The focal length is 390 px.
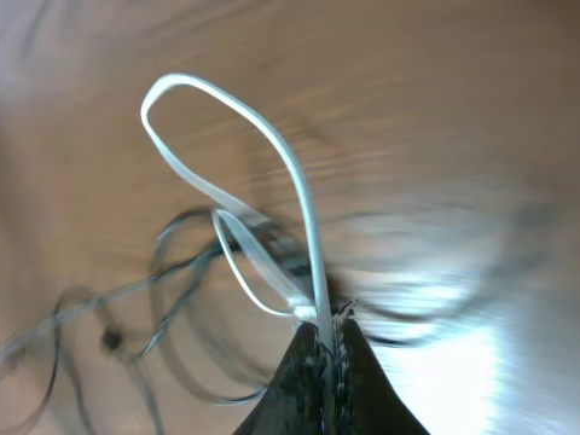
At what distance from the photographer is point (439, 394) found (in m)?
0.243

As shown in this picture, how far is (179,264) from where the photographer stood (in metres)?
0.364

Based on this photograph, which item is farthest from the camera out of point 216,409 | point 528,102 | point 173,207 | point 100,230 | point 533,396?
point 100,230

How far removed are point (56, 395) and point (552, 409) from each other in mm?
655

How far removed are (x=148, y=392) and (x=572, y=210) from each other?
0.449 m

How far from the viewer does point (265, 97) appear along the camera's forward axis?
0.267 meters

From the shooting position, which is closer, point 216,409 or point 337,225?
point 337,225

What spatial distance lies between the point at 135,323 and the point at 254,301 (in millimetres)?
181

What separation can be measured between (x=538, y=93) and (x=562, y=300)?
0.105 meters

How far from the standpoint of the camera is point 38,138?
0.454m

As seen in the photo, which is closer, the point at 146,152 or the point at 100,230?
the point at 146,152

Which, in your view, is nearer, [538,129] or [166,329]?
[538,129]

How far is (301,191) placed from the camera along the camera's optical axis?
0.267 m

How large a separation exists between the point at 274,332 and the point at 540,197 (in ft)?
0.702

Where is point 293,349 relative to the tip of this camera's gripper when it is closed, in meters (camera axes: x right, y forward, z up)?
(-0.007, -0.010, 0.006)

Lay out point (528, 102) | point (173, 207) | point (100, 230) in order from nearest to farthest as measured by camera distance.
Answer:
point (528, 102) < point (173, 207) < point (100, 230)

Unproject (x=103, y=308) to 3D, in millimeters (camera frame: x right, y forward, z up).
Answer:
(-212, 463, -104)

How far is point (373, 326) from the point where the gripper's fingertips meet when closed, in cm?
17.6

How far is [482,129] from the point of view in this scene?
0.634ft

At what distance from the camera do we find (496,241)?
0.202 m

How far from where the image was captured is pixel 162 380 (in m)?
0.427

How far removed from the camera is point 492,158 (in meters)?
0.194

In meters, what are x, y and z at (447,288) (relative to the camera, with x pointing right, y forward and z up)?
(0.093, 0.223, -0.042)

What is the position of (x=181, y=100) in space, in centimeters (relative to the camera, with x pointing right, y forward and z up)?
(-8.4, 31.2, 9.1)

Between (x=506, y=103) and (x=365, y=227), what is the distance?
0.347ft

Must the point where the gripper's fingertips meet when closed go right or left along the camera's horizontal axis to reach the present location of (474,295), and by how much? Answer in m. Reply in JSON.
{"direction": "right", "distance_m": 0.097}

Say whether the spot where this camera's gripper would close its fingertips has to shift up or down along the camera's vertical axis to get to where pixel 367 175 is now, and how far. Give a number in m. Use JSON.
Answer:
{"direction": "up", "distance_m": 0.060}
